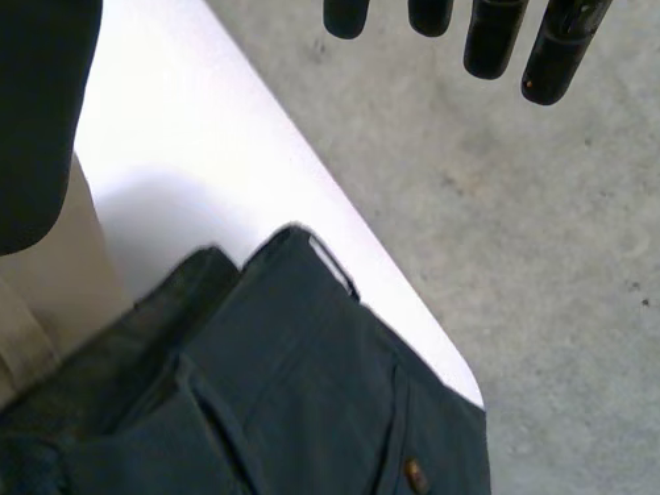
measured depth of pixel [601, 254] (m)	0.564
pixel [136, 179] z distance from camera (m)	0.311
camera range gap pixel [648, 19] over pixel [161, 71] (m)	0.074
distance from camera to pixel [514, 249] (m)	0.587
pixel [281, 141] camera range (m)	0.535
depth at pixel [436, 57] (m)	0.536
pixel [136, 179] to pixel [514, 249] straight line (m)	0.428
